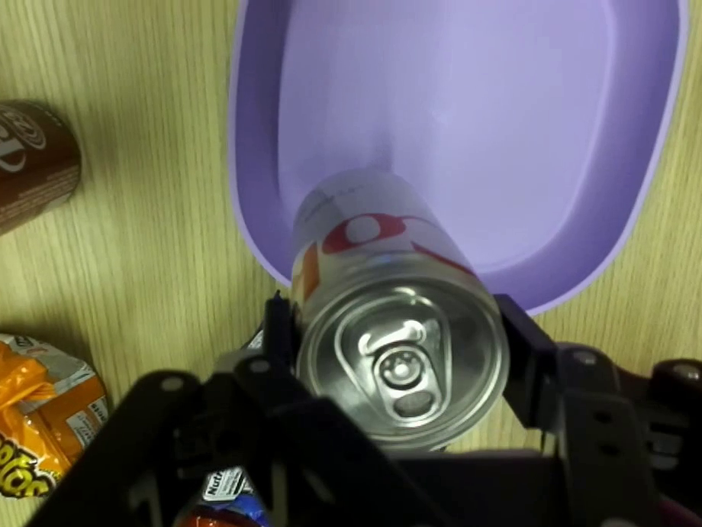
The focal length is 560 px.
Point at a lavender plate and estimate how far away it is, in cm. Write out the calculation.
Location: (499, 98)
Opposite edges: (229, 156), (658, 156)
Size in pixels = 658 − 229 = 429 px
Physical size ≈ 18.4 cm
Distance = focal length × physical size / size in pixels = 560 × 18.4 / 429 = 24.0 cm
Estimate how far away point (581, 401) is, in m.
0.10
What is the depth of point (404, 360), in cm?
14.6
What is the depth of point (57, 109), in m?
0.28
